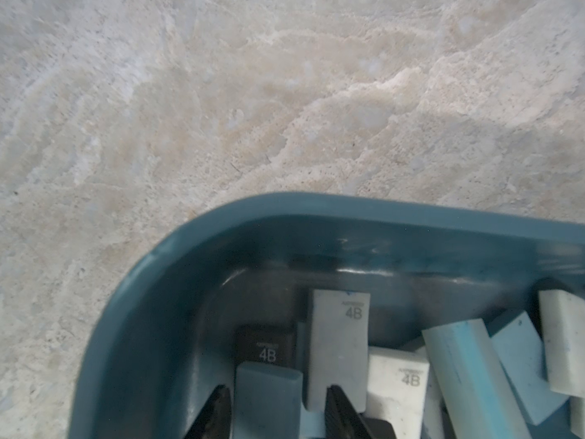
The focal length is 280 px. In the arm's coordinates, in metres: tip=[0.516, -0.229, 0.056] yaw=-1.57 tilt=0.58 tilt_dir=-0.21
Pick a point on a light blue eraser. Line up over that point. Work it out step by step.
Light blue eraser: pixel (516, 341)
Going straight down, the gripper lands at: (278, 389)
Offset right in the picture ≈ 0.116 m
Offset up in the picture ≈ 0.007 m
Picture right, in the arm's axes = (cos(yaw), sin(yaw)) = (cos(-1.57), sin(-1.57)) = (0.001, -1.000)
Picture up, in the arm's axes = (-sin(yaw), cos(yaw)) = (1.000, 0.001)
Move = offset right · picture right + offset up · picture up = 0.116 · (0.001, -1.000) + 0.007 · (1.000, 0.001) = (0.007, -0.116) m
New position = tip + move = (0.516, -0.229) + (0.007, -0.116) = (0.523, -0.345) m
Distance to move = √(0.007² + (-0.116)²) = 0.116 m
Already lined up (within 0.02 m)? 0.116 ≥ 0.02, so no
